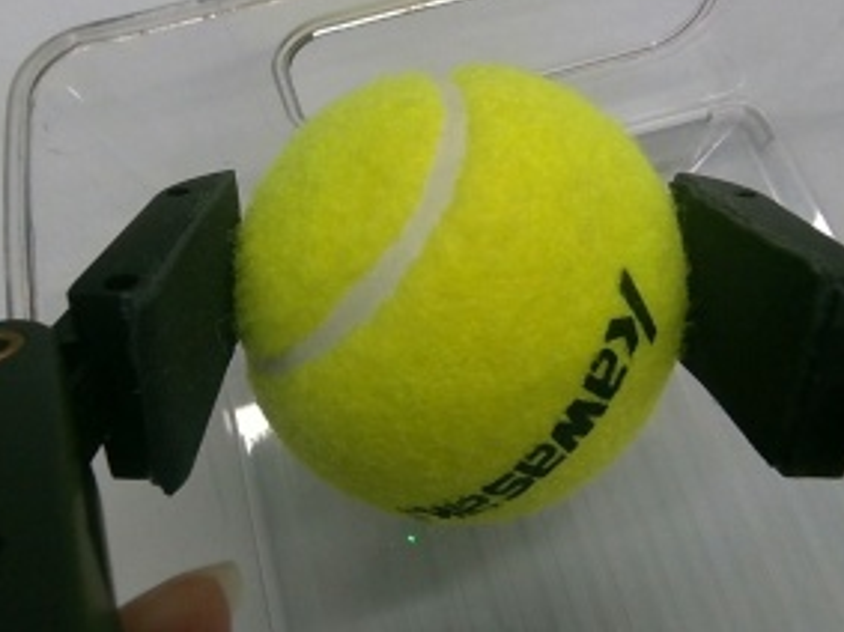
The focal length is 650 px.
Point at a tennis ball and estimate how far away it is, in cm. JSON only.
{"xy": [460, 296], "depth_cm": 7.7}
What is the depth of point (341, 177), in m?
0.09
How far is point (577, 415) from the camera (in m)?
0.08
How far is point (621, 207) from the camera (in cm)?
8.5
